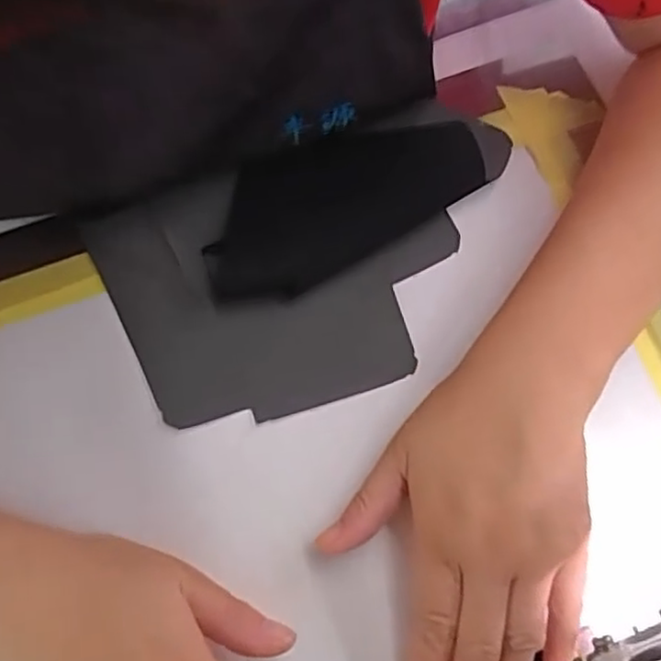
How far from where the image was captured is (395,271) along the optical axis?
0.341 m

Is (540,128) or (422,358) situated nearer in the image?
(422,358)

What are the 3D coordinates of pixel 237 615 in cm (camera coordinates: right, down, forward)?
(-3.7, 11.4, 27.0)

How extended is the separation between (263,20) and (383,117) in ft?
0.316

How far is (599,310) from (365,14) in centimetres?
15.4

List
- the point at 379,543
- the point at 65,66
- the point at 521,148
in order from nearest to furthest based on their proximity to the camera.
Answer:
the point at 65,66, the point at 379,543, the point at 521,148

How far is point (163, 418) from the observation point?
0.319 m

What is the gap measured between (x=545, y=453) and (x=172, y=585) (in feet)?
0.520

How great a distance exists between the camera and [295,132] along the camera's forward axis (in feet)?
1.071

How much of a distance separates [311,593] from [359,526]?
0.038 meters

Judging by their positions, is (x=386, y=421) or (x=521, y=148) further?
(x=521, y=148)

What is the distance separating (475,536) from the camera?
0.268 metres

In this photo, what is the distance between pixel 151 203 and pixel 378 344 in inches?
5.35

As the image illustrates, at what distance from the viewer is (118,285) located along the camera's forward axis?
13.28 inches

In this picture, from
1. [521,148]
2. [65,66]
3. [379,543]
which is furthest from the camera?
[521,148]

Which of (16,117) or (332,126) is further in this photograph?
(332,126)

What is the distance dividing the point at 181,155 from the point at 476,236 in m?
0.152

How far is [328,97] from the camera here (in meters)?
0.312

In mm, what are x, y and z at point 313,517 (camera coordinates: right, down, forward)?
(-8, 85, 307)

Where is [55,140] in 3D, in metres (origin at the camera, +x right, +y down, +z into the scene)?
(-0.118, -0.082, 0.290)

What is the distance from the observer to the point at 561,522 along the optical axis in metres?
0.267

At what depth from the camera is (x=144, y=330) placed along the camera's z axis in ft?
1.086

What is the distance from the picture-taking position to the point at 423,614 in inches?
10.82
